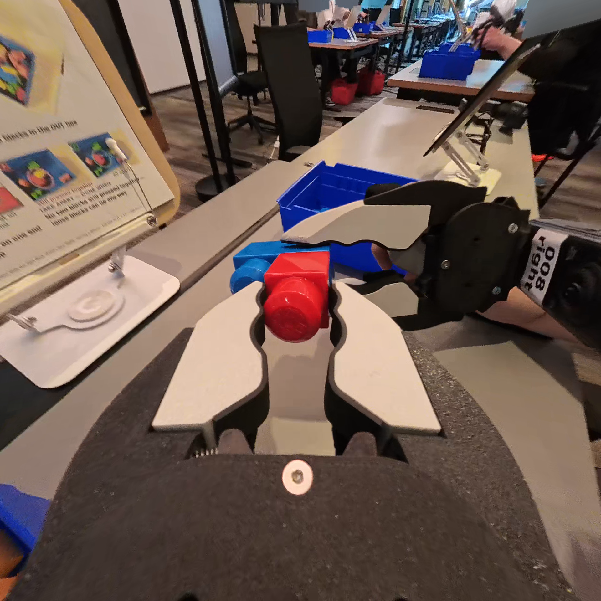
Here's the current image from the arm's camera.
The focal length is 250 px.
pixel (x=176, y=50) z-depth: 414 cm
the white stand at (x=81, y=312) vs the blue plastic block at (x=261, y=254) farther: The white stand
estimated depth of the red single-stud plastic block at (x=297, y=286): 11 cm
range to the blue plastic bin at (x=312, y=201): 57 cm
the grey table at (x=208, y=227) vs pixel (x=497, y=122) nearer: The grey table at (x=208, y=227)
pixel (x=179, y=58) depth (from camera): 425 cm
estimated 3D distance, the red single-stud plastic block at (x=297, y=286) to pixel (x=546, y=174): 356 cm
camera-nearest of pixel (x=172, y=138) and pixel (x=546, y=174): Pixel (x=546, y=174)
